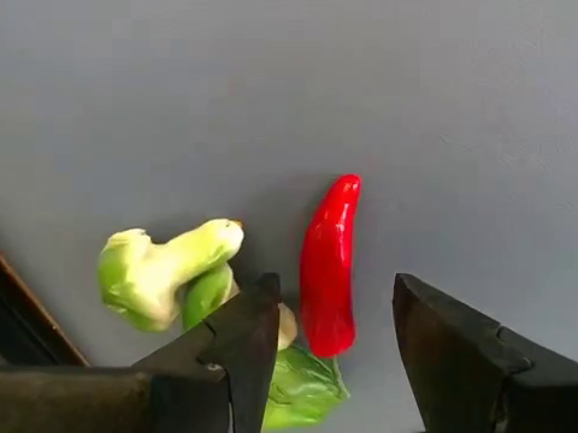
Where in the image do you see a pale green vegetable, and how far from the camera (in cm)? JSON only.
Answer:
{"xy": [159, 271], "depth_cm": 10.6}

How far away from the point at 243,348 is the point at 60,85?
0.083 m

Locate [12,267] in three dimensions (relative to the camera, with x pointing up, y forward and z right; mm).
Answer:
(-18, 139, -99)

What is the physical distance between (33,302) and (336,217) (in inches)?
4.49

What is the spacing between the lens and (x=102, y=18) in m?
0.092

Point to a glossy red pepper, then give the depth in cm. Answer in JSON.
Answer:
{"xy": [336, 229], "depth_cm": 10.7}

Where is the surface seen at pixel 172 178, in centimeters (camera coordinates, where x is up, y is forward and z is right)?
(1.1, 11.4, -3.4)

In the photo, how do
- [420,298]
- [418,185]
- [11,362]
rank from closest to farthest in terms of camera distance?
[420,298], [418,185], [11,362]

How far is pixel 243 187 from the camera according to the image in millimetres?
113

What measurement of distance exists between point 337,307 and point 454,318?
1.79 inches

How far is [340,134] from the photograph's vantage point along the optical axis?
0.103 m

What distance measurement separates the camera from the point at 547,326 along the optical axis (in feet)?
0.433

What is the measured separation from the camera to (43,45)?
9.7 centimetres

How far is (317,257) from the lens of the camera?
0.110 metres

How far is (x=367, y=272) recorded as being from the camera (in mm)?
126

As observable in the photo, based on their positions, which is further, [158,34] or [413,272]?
[413,272]

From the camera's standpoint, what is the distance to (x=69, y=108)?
0.344 feet

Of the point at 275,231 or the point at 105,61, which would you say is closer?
the point at 105,61

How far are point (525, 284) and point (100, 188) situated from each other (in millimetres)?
136
